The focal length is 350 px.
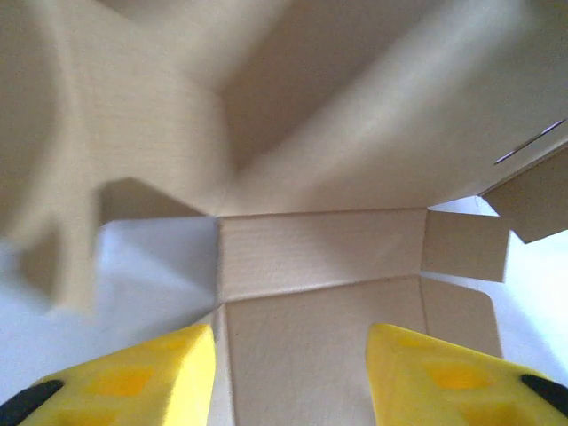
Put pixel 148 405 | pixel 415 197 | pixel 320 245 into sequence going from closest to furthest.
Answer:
pixel 148 405
pixel 320 245
pixel 415 197

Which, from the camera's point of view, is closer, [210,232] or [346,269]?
[210,232]

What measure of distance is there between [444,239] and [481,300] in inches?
2.61

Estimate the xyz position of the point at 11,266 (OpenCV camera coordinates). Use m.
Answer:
(-0.123, 0.024, 0.156)

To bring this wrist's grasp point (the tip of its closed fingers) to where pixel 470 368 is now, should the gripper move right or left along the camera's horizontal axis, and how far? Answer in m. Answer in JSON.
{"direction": "right", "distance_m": 0.035}

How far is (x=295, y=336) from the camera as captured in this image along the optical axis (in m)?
0.207

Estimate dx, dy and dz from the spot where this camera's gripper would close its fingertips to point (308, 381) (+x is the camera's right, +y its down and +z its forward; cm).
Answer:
(1.3, 6.5, 11.2)

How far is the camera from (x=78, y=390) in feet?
0.202

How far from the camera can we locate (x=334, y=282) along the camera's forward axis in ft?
0.740

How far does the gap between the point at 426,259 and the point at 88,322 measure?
224mm

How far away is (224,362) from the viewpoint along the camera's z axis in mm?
187

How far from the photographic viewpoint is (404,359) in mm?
70

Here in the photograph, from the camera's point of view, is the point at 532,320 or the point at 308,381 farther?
the point at 532,320

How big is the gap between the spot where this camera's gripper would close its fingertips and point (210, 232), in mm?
115

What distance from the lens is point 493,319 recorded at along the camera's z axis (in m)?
0.283

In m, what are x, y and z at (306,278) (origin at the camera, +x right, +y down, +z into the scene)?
(0.014, 0.041, 0.218)

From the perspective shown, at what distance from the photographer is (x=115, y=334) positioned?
16.8 cm

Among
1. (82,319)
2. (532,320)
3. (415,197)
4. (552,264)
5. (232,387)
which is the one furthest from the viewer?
(552,264)

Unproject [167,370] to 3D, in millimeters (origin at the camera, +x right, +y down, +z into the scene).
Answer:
(-23, 31, 68)

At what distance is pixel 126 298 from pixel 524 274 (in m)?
0.326

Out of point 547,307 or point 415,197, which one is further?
point 547,307

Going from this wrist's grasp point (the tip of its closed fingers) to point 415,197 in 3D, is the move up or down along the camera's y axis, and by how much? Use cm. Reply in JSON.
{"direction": "up", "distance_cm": 4.6}

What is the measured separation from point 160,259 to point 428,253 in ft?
0.630

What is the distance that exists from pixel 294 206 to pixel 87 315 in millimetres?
125

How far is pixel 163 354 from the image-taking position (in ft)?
0.243

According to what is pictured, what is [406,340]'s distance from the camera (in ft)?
0.260

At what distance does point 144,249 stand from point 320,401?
0.443 feet
